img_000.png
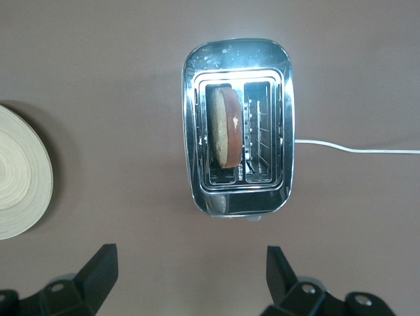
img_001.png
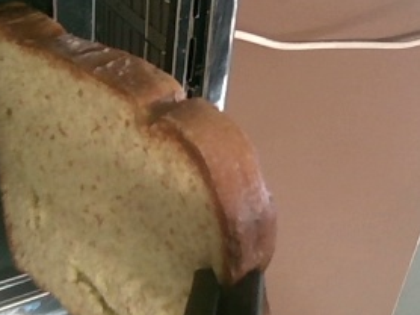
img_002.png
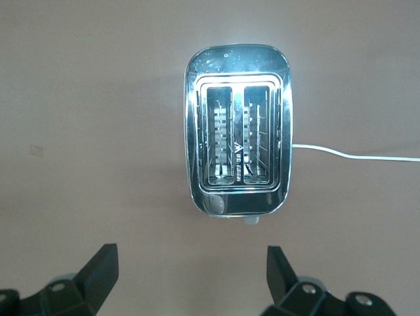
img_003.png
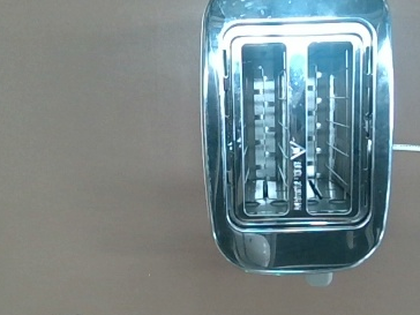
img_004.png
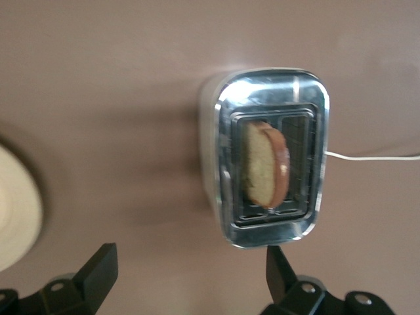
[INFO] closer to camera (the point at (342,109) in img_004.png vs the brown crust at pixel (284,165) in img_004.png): the brown crust at pixel (284,165) in img_004.png
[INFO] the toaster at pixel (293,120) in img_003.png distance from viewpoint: 35.7cm
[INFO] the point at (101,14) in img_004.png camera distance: 41.2cm
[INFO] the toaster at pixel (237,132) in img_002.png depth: 36.4cm
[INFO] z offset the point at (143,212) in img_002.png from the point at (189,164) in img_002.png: 20.5cm
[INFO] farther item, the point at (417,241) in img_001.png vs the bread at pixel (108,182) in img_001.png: the point at (417,241) in img_001.png
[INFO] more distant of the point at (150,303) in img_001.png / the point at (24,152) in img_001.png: the point at (24,152) in img_001.png
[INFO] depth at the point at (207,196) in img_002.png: 37.7cm
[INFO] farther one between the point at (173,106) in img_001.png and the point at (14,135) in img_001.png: the point at (14,135) in img_001.png
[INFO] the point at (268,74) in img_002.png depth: 34.9cm
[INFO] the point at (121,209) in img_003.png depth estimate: 57.3cm
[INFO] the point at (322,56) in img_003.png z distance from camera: 36.3cm
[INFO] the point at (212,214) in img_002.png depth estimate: 38.4cm
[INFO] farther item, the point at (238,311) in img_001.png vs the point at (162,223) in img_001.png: the point at (162,223) in img_001.png
